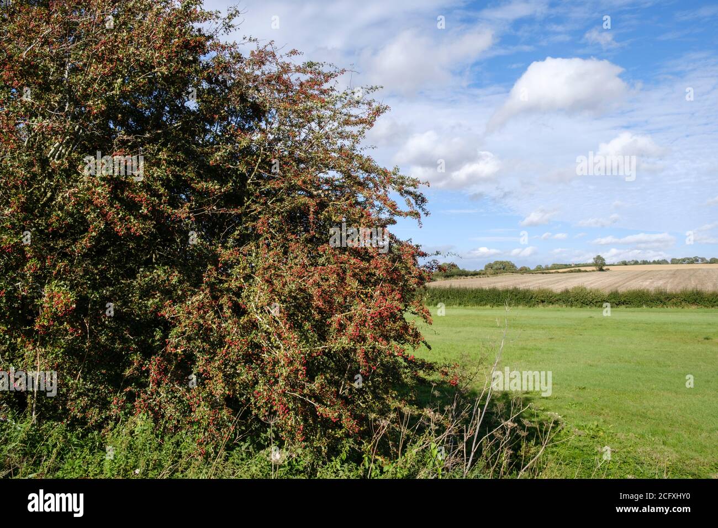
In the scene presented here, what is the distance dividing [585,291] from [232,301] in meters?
55.0

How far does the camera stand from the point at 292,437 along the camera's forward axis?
22.6 feet

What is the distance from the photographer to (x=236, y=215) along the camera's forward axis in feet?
28.6

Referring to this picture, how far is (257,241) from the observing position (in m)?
8.07

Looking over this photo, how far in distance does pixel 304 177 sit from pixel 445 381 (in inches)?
195

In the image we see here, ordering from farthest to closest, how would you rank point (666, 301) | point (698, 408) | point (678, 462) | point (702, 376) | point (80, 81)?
1. point (666, 301)
2. point (702, 376)
3. point (698, 408)
4. point (678, 462)
5. point (80, 81)

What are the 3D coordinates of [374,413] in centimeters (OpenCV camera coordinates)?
(26, 255, 760)

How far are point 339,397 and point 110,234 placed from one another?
4.57m

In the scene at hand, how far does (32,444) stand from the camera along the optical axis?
21.8 feet

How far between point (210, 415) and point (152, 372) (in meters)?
1.21

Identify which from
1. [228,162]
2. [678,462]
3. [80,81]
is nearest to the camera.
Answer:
[80,81]

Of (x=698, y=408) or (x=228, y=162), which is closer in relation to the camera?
(x=228, y=162)

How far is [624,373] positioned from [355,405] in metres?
16.2

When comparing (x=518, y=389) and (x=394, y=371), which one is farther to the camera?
(x=518, y=389)

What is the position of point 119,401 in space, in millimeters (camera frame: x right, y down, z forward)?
(-3785, 2169, 7047)

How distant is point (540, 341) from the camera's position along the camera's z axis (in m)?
27.5

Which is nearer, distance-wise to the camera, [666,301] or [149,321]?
[149,321]

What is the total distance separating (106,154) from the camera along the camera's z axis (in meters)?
7.32

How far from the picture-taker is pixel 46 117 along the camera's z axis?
718cm

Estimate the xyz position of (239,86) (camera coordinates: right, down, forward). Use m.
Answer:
(-2.50, -3.70, 9.33)

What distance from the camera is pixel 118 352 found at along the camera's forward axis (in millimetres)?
7430

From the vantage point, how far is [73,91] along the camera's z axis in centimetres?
711

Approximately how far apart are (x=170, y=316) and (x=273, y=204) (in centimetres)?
281
